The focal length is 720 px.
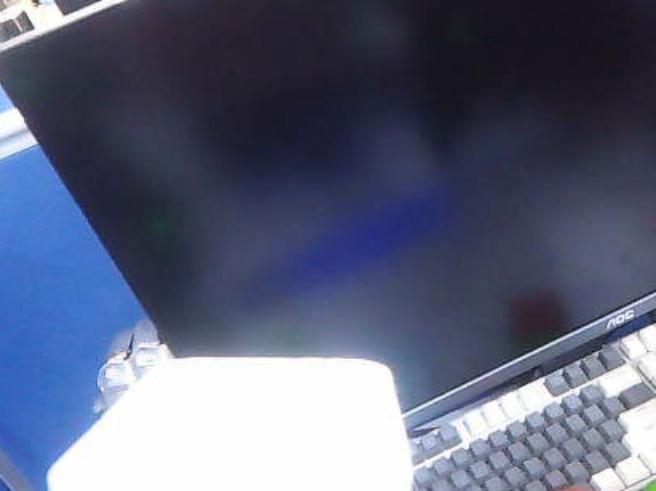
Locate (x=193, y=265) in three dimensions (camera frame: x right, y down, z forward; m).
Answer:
(-0.082, 0.012, 0.442)

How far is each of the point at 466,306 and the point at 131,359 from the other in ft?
0.91

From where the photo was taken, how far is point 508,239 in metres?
0.50

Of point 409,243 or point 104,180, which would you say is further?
point 409,243

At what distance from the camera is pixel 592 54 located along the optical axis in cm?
44.6

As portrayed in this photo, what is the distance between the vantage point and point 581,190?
49.5 centimetres

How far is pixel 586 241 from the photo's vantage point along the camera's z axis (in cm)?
51.9

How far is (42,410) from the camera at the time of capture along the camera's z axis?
68.4 centimetres

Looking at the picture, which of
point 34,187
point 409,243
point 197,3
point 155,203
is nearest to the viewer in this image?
point 197,3

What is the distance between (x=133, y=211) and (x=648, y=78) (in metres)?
0.34

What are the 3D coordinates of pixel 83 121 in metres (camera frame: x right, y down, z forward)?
(-0.129, -0.065, 0.383)

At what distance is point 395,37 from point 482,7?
0.05 meters

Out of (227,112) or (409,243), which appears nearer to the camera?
(227,112)

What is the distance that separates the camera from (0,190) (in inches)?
22.85

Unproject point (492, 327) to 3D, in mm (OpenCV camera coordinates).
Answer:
(121, 60, 533)

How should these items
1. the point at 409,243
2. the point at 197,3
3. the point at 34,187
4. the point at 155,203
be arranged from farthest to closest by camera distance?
the point at 34,187, the point at 409,243, the point at 155,203, the point at 197,3

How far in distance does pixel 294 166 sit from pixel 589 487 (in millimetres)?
392

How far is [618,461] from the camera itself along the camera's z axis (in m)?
0.62

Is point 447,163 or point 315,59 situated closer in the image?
point 315,59

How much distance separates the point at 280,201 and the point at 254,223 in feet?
0.07

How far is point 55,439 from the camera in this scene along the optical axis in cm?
70.4

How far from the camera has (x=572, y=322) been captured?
1.815ft
